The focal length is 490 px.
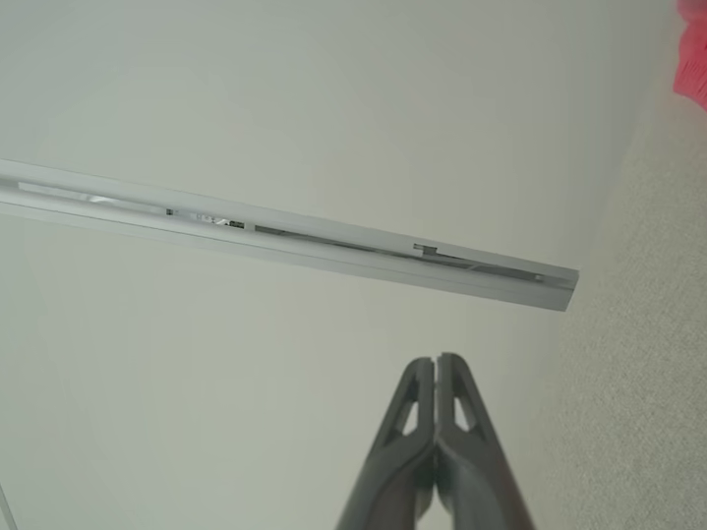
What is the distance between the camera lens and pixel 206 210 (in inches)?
28.12

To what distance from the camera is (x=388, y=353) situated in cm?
79.6

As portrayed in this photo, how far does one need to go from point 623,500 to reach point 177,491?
0.913 meters

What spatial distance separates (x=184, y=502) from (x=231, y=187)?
0.650 metres

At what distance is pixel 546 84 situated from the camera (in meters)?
0.597

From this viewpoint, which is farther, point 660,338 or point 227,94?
point 227,94

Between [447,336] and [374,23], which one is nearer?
[374,23]

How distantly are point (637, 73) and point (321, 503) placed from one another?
91.7 cm

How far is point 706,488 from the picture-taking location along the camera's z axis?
19.2 centimetres

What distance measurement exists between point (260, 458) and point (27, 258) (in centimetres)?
49.6

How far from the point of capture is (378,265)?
0.705 meters

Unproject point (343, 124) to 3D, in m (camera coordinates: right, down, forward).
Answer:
(-0.012, -0.185, 0.657)

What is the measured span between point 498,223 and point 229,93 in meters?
0.400

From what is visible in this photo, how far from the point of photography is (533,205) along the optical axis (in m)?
0.668

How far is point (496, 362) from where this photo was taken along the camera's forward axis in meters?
0.785

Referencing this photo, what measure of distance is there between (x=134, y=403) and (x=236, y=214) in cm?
41.3

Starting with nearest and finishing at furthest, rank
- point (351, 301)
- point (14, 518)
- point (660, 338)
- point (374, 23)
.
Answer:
point (660, 338), point (374, 23), point (351, 301), point (14, 518)

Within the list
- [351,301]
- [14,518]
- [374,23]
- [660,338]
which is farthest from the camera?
[14,518]

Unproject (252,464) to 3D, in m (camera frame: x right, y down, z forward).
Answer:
(-0.187, 0.373, 0.923)

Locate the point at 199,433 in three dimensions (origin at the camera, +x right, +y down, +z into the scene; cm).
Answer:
(-27.3, 30.1, 90.0)

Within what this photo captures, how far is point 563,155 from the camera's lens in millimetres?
631

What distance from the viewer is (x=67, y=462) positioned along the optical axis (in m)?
0.956
